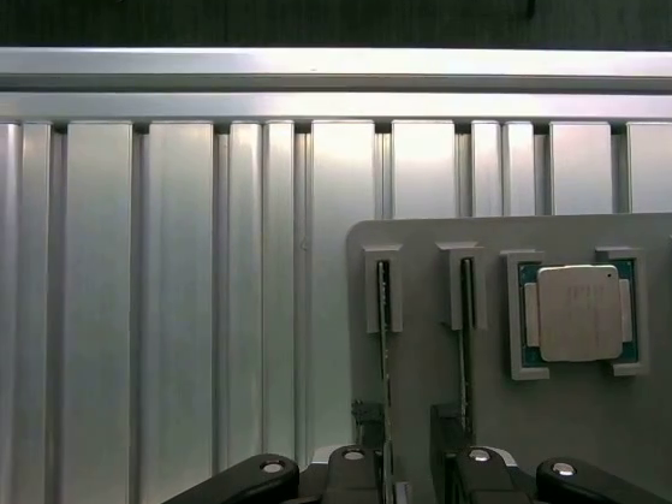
Question: width of the square silver processor chip seen at (578,297)? [millimetres]
Answer: Something like 38 millimeters.

